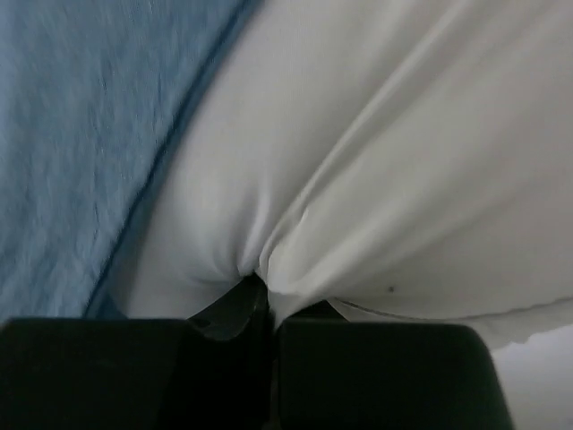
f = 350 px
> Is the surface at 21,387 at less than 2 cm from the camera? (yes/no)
no
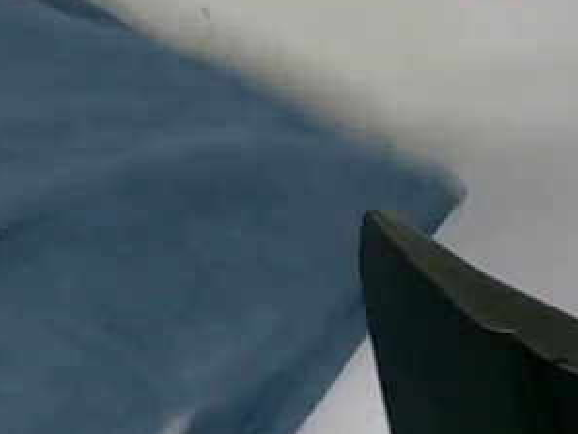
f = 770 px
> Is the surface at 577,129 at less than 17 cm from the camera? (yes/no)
no
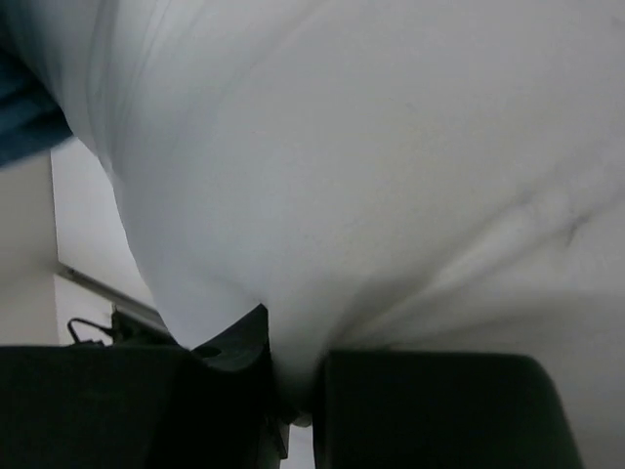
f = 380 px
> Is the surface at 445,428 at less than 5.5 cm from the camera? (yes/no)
yes
